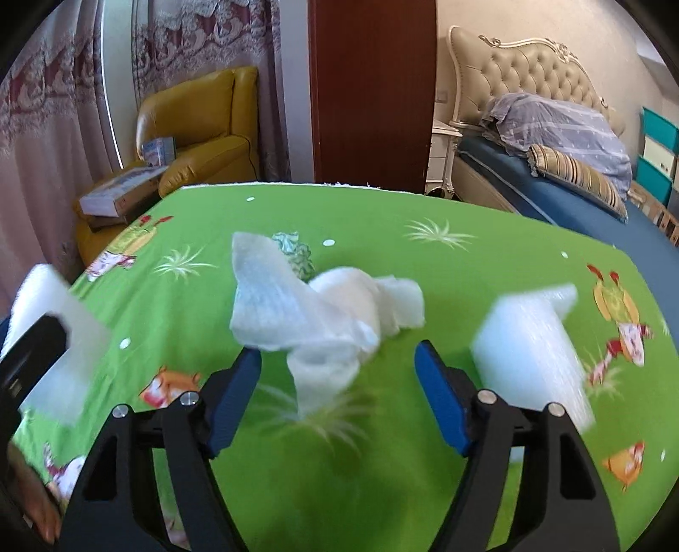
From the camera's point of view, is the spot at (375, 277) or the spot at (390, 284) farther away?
spot at (375, 277)
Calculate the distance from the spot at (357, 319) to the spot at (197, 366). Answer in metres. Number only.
0.114
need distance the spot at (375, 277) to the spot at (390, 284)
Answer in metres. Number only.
0.060
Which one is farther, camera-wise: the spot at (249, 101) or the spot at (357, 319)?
spot at (249, 101)
